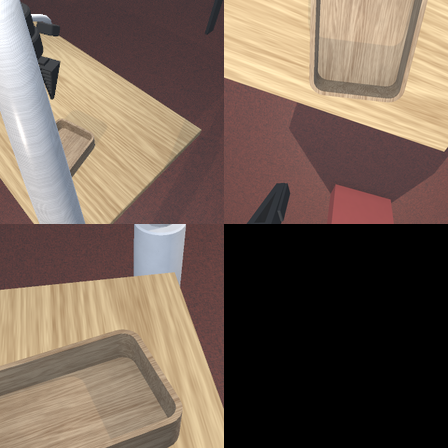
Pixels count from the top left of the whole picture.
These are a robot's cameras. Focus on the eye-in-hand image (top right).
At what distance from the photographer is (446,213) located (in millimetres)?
1826

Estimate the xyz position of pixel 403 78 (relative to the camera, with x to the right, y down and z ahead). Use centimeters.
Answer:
(10.3, -5.1, 36.0)

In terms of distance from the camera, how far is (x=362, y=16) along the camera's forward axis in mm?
360

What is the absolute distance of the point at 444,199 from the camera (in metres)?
1.737

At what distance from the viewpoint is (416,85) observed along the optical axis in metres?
0.415

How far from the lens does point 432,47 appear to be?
0.377 meters

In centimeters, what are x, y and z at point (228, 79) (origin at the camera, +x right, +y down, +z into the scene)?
(-57.2, -17.2, 135.3)

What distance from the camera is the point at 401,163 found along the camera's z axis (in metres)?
1.581

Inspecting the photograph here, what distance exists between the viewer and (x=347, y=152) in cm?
156.3

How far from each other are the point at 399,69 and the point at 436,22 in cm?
8.9

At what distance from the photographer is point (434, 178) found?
1632 millimetres

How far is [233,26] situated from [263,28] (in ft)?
0.150

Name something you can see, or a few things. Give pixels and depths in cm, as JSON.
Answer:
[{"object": "tray", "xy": [363, 47], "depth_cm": 38.5}]
